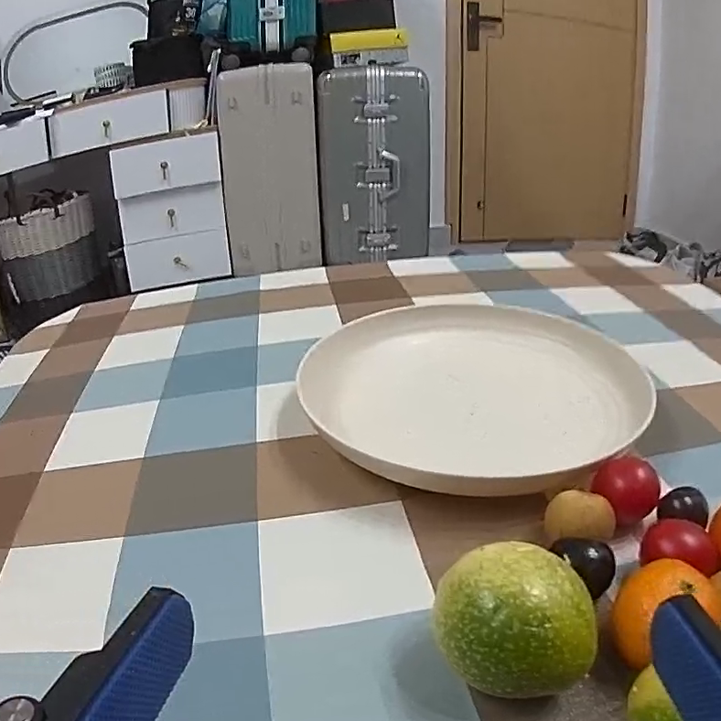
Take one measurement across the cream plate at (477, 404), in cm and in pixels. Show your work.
Physical size ~ 22.5 cm
Edges: (298, 400), (657, 400)
Apparent size = 657 - 298 = 359 px
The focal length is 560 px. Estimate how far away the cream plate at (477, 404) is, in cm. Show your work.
Distance = focal length * physical size / apparent size = 560 * 22.5 / 359 = 35.1 cm
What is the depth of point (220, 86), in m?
1.557
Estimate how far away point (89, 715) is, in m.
0.066
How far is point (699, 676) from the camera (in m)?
0.084
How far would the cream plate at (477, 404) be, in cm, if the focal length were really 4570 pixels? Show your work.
Distance = focal length * physical size / apparent size = 4570 * 22.5 / 359 = 286.4 cm
